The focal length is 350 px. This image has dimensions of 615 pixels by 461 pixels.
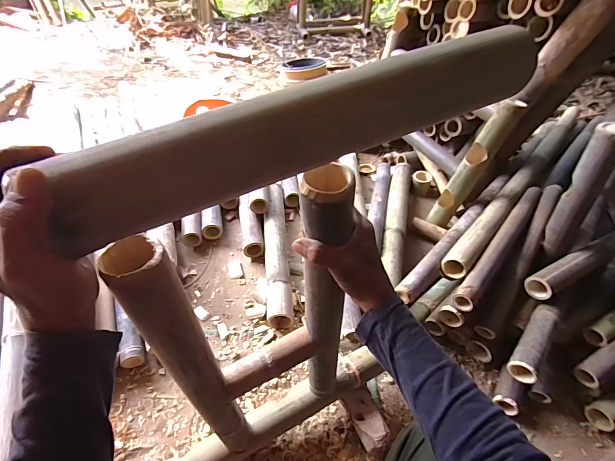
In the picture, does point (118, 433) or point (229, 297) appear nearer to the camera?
point (118, 433)

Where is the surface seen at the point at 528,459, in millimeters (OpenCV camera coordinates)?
(192, 201, 312)

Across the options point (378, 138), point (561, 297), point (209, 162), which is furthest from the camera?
point (561, 297)

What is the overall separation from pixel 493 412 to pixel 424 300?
755 mm

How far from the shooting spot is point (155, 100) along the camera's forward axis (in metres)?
2.002

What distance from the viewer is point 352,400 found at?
33.58 inches

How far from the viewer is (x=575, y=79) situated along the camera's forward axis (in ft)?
3.881

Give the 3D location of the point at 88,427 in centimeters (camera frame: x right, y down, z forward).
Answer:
(-17.2, 15.5, 25.4)

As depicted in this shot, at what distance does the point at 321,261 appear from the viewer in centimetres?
39.7

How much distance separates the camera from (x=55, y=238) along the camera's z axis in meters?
0.220

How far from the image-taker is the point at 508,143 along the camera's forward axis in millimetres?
1501

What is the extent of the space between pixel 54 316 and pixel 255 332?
0.808m

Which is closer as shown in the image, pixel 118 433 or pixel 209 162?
pixel 209 162

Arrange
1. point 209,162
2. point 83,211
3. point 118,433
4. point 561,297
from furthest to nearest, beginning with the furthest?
point 561,297, point 118,433, point 209,162, point 83,211

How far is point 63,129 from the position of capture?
155.8 cm

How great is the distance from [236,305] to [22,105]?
7.090ft

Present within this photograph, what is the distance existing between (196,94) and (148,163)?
2.348 metres

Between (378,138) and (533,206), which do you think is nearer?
(378,138)

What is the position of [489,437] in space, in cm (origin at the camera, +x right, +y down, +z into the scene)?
(16.7, 19.3, 33.0)

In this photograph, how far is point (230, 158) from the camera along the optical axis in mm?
289

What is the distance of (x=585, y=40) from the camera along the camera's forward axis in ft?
3.462

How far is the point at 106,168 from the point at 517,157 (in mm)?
1707

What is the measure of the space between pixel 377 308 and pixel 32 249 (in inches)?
13.20
